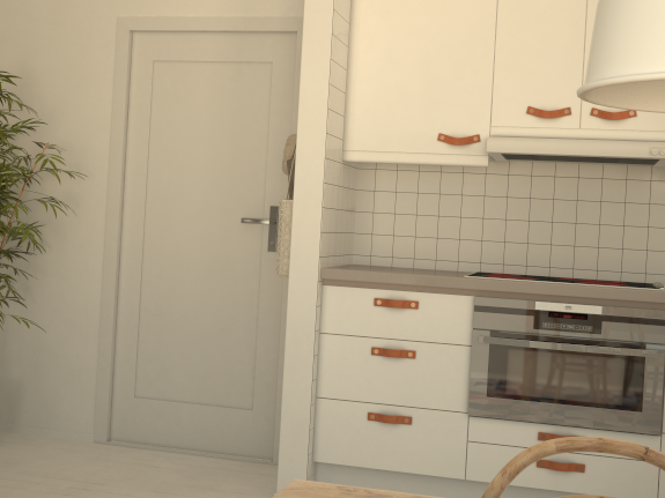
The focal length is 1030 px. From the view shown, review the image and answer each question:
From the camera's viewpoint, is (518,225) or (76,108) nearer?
(518,225)

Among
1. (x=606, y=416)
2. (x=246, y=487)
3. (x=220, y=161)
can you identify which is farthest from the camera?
(x=220, y=161)

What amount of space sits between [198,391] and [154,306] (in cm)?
45

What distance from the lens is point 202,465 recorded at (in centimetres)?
458

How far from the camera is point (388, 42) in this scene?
13.7 feet

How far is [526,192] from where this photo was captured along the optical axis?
4.39 metres

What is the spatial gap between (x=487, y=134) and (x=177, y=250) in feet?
5.21

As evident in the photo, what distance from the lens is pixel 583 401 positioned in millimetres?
3797

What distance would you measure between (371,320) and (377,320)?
0.07 ft

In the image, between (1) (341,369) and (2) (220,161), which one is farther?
(2) (220,161)

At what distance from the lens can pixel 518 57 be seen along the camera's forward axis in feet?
13.3

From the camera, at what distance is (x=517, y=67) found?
407cm

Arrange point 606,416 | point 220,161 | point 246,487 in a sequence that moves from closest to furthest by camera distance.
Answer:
1. point 606,416
2. point 246,487
3. point 220,161

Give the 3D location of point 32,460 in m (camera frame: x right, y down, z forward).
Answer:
(-1.31, 0.92, 4.45)

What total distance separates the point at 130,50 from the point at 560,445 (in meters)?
3.81

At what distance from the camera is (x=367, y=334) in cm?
399

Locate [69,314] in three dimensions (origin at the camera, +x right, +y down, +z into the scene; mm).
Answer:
(-1262, 317, 4892)

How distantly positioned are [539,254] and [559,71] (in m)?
0.80

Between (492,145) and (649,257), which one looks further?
(649,257)

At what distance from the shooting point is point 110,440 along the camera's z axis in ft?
16.0

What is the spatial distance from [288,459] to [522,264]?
1296 millimetres

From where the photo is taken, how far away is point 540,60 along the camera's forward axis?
4.05 meters

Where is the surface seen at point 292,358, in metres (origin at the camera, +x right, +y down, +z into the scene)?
(-0.16, 0.43, 4.01)
